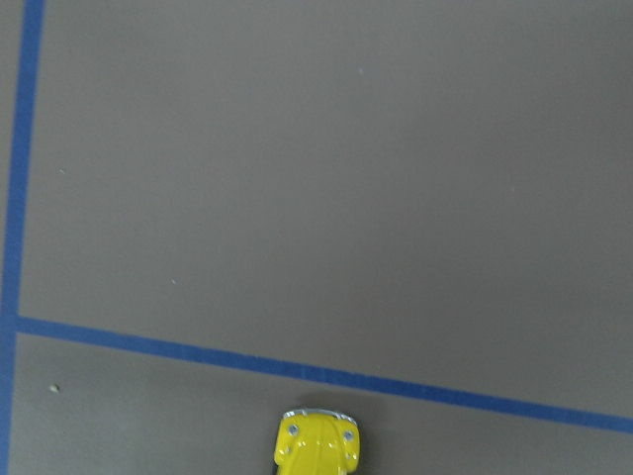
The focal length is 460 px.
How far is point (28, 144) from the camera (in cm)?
24.0
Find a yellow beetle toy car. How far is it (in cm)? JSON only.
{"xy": [317, 439], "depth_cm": 25.8}
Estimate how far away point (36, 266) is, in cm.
25.3
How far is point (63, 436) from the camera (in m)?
0.28
